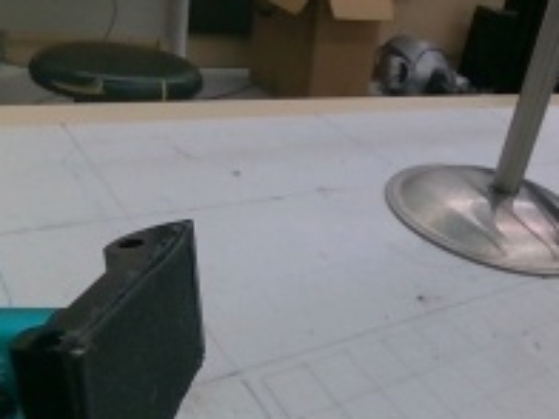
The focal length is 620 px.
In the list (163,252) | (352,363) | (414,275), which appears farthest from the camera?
(414,275)

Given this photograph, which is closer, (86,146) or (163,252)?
(163,252)

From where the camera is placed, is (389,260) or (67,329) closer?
(67,329)

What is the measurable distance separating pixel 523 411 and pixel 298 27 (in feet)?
7.38

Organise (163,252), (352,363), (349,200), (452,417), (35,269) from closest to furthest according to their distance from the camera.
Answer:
(163,252) → (452,417) → (352,363) → (35,269) → (349,200)

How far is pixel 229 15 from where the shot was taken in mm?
2677

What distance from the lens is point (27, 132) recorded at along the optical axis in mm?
417

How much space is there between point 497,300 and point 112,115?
29.7 centimetres

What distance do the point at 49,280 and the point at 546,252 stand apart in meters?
0.26

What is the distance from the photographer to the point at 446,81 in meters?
2.57

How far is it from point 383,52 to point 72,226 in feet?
8.26

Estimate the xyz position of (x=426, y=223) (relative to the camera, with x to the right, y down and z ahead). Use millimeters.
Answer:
(88, 9, 363)

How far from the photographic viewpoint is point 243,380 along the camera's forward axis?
23.9 centimetres

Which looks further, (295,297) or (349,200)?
(349,200)

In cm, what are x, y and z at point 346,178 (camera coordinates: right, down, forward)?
(4.6, -2.1, 41.8)

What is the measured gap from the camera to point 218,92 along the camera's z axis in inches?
100.04

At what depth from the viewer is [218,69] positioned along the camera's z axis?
277.0cm

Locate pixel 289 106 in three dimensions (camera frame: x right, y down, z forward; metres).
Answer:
(0.010, -0.087, 0.534)

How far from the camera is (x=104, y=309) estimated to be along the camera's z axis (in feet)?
0.24

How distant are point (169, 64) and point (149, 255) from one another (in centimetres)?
125.8

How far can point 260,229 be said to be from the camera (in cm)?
34.4

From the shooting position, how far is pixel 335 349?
0.26m

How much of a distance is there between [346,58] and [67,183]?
210.4cm
